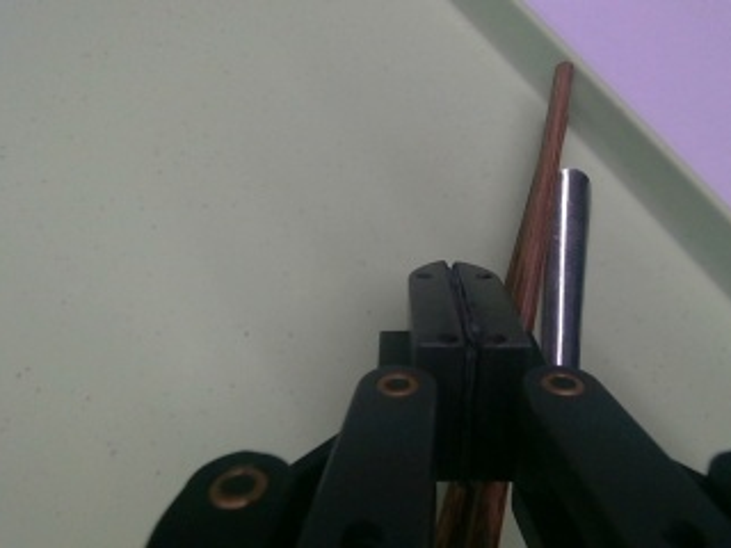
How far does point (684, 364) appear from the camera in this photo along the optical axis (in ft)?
0.352

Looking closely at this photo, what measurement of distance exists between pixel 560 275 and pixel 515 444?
5.2 centimetres

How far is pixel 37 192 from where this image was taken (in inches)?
4.99

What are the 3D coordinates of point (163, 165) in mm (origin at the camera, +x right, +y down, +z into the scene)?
(-50, -27, 129)

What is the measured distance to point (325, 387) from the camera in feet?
0.353

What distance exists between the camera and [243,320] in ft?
0.372

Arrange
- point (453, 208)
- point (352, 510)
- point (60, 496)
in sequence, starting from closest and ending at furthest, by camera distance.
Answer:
point (352, 510)
point (60, 496)
point (453, 208)

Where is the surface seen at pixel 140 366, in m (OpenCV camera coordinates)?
(-0.048, 0.020, 0.110)

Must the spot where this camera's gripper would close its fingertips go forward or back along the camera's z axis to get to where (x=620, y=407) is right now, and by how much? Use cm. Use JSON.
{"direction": "back", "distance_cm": 4.9}

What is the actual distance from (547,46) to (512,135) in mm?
26

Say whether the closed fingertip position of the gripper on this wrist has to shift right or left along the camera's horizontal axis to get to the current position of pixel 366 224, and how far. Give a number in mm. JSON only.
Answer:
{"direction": "left", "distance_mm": 18}

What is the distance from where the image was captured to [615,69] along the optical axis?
5.62 inches

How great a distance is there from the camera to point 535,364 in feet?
0.245

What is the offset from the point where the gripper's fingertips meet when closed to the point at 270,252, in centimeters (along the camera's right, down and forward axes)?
(-4.1, -1.2, 0.9)

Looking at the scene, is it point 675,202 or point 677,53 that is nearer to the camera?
point 675,202

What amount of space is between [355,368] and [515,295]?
39 millimetres

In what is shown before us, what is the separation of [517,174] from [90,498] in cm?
11.9

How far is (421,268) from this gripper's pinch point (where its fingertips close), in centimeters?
1.1

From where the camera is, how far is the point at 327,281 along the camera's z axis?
4.59 inches

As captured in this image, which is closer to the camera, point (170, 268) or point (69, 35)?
point (170, 268)

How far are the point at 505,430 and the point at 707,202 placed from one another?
8.0 centimetres

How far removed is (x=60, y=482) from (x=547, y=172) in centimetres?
12.7

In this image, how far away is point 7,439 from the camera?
0.105 meters

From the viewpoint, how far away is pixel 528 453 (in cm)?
6.8

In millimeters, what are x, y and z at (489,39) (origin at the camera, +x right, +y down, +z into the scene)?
(36, -68, 141)

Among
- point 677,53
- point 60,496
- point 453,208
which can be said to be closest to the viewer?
point 60,496
